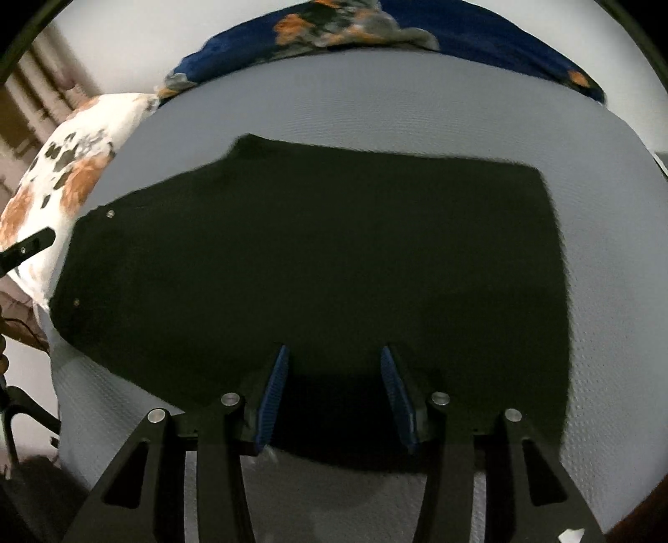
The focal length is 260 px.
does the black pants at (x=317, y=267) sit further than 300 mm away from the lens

no

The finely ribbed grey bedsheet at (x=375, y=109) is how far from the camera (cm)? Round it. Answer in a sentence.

From the lens, the finely ribbed grey bedsheet at (x=375, y=109) is about 21 cm away.

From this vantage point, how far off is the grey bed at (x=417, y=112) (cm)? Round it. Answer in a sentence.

Along the camera's viewing axis, the grey bed at (x=417, y=112) is 20 cm out.

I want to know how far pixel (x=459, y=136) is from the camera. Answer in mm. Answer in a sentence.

Looking through the camera, pixel (x=459, y=136) is about 180 mm away.

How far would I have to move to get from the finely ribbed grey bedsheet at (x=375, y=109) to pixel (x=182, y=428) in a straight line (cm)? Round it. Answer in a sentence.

Pixel (x=182, y=428) lies at a distance from the finely ribbed grey bedsheet at (x=375, y=109) of about 28 cm.

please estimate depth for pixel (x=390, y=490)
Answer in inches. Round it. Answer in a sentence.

Seen from the camera, pixel (x=390, y=490) lies at a depth of 4 in.

